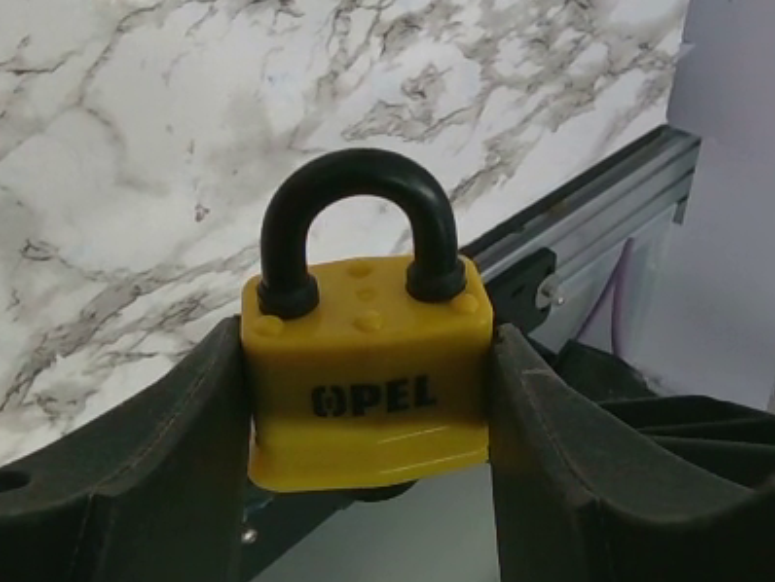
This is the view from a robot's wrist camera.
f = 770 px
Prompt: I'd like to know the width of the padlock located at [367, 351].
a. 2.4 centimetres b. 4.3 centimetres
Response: b. 4.3 centimetres

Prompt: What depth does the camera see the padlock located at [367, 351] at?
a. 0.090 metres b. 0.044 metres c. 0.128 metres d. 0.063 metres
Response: c. 0.128 metres

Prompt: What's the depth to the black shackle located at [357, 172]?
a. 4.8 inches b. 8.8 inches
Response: a. 4.8 inches

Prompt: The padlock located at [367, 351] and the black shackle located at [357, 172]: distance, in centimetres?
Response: 3.0 centimetres

